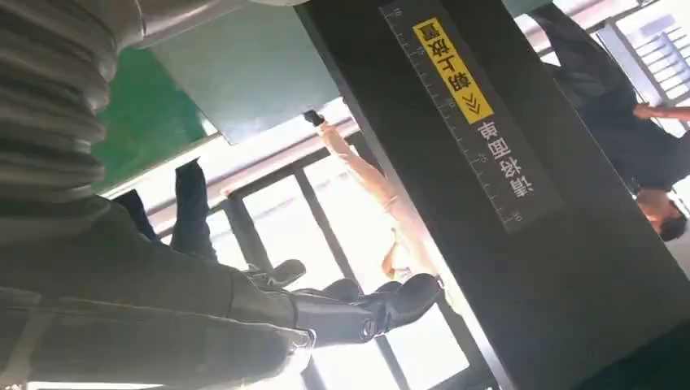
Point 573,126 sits 11.3 inches from the camera.
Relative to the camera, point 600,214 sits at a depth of 10.7 inches.
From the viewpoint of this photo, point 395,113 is 11.1 inches away.
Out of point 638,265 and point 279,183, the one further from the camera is point 279,183.
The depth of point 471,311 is 10.2 inches.
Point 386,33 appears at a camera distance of 11.6 inches.
